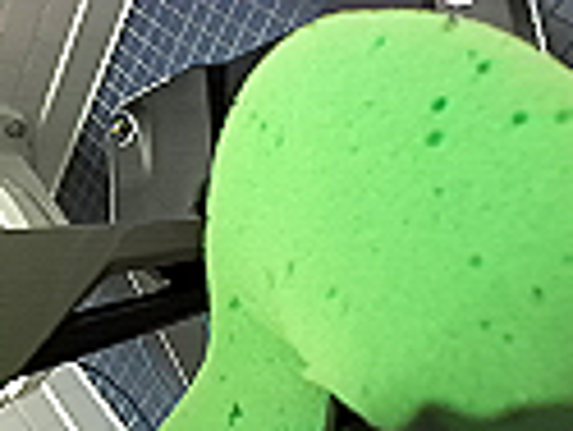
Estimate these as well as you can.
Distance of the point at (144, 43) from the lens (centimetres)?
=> 103.9 centimetres
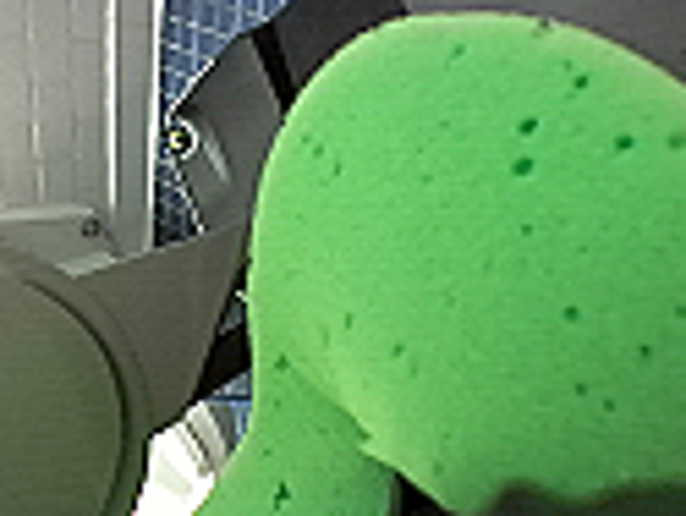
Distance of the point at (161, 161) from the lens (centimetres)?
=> 117.2 centimetres
